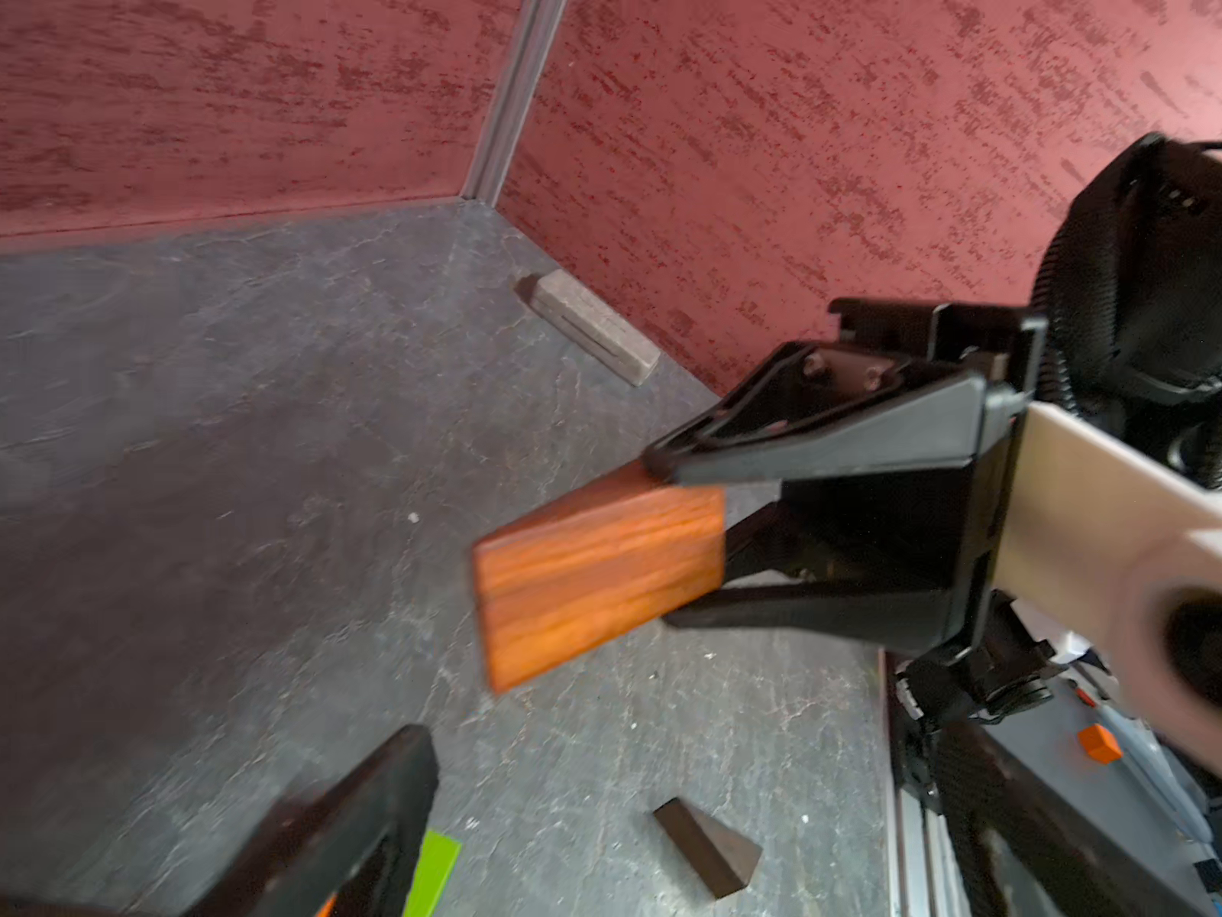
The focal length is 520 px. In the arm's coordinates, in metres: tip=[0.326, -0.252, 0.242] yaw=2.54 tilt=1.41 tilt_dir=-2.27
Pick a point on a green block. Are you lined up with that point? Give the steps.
Green block: pixel (440, 848)
Going straight down, the gripper lands: below the picture
Error right in the picture ≈ -0.005 m
Error up in the picture ≈ 0.037 m
Picture right, in the arm's axes = (cos(yaw), sin(yaw)) = (cos(2.54), sin(2.54)) = (-0.824, 0.566)
Picture up, in the arm's axes = (-sin(yaw), cos(yaw)) = (-0.566, -0.824)
Move = error right × picture right + error up × picture up = -0.005 × (-0.824, 0.566) + 0.037 × (-0.566, -0.824) = (-0.017, -0.033) m
New position = tip + move = (0.326, -0.252) + (-0.017, -0.033) = (0.309, -0.285) m
Length of the move = √((-0.017)² + (-0.033)²) = 0.037 m
Lined up (within 0.02 m)? 0.037 ≥ 0.02, so no
